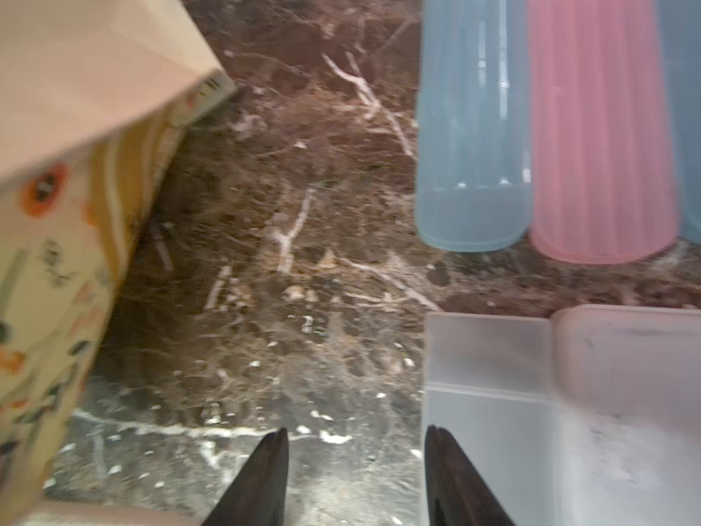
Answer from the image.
The distance from the camera to pixel (525, 189) comes out to 209 millimeters.
Along the camera's viewing axis, pixel (626, 470) is 160 millimeters out.
The estimated depth of pixel (345, 3) from the camera is 306 millimeters.
The depth of pixel (352, 488) is 209 millimeters.
Pixel (461, 137) lies at roughly 227 millimeters from the camera.
Pixel (551, 286) has a depth from the camera of 209 millimeters.
Pixel (414, 60) has a depth from the camera of 274 millimeters.
